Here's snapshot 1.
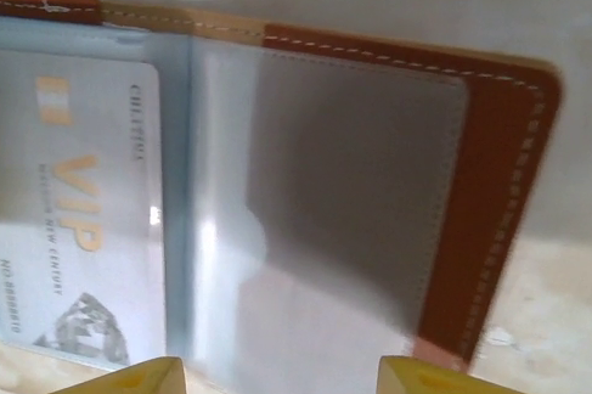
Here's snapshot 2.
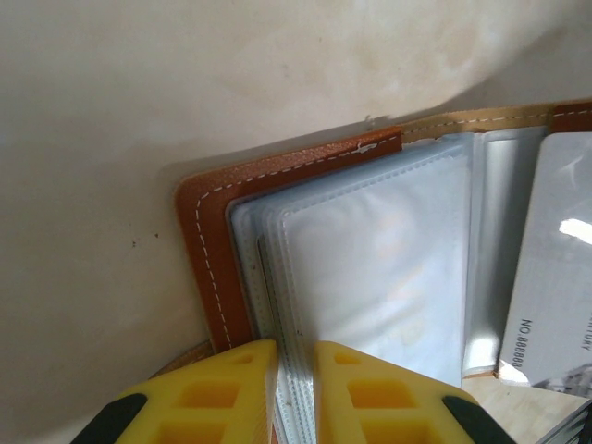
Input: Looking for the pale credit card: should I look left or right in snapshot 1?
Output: left
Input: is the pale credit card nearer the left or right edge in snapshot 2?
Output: right
